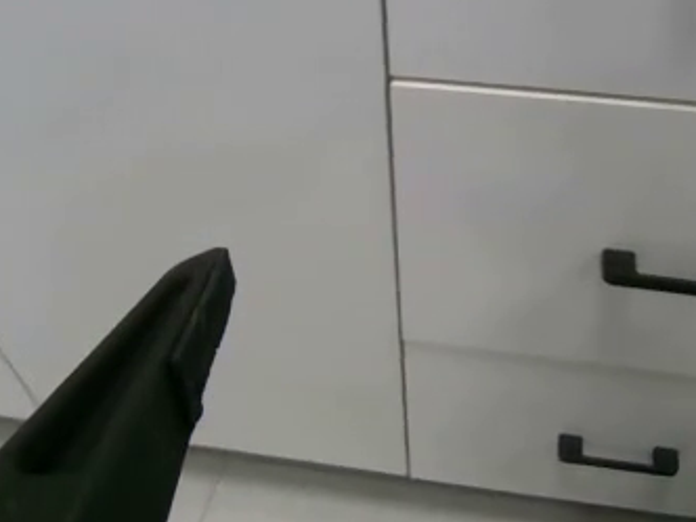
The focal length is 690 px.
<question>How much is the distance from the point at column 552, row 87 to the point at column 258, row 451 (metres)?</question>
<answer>From the point at column 552, row 87 to the point at column 258, row 451 it is 0.483 meters.</answer>
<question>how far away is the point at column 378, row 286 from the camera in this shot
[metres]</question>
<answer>The camera sees the point at column 378, row 286 at a depth of 0.509 meters.</answer>
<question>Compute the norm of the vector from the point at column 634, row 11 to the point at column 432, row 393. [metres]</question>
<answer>Measured in 3D, the distance from the point at column 634, row 11 to the point at column 432, row 393 is 0.345 meters.</answer>
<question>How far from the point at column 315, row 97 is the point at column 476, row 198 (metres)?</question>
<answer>Measured in 3D, the distance from the point at column 476, row 198 to the point at column 315, row 97 is 0.115 meters.</answer>
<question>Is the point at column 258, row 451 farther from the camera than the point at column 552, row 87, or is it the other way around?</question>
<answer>Between the point at column 258, row 451 and the point at column 552, row 87, the greater distance from the camera belongs to the point at column 258, row 451.</answer>
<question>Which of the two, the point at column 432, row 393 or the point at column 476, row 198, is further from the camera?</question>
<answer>Looking at the point at column 432, row 393 and the point at column 476, row 198, the one further back is the point at column 432, row 393.</answer>
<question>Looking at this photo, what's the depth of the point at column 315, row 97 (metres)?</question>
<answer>Looking through the camera, the point at column 315, row 97 is about 0.420 meters away.</answer>
